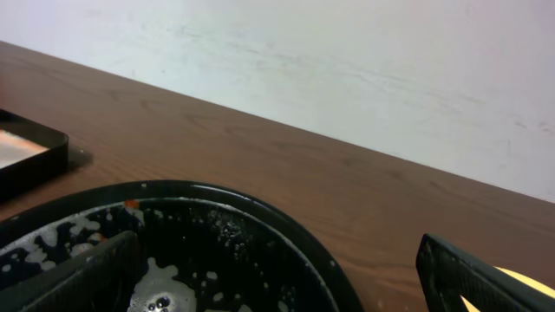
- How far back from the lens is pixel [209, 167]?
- 17.0 in
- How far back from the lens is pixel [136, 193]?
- 13.3 in
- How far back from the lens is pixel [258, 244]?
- 12.3 in
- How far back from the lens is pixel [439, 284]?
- 3.3 in
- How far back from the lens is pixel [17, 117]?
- 15.4 in
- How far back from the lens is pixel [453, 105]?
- 20.6 in
